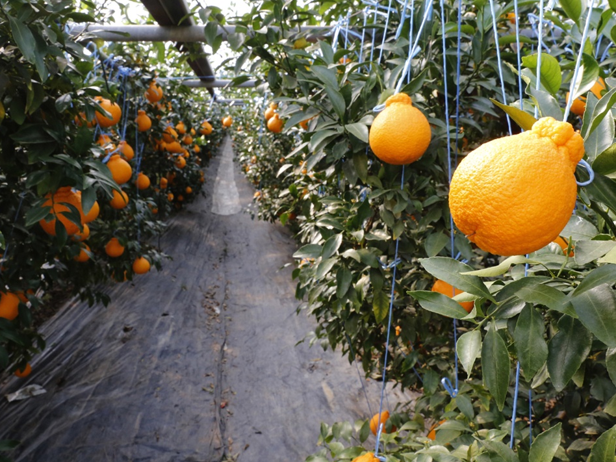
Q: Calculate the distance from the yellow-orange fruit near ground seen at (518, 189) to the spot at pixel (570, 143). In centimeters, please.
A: 4.9 centimeters.
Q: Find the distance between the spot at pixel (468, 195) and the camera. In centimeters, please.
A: 39.8 centimeters.
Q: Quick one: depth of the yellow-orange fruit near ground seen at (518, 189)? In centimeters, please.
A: 36.6 centimeters.
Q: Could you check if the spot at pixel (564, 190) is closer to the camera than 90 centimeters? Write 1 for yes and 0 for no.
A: 1
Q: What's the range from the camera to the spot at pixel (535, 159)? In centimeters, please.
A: 36.3 centimeters.
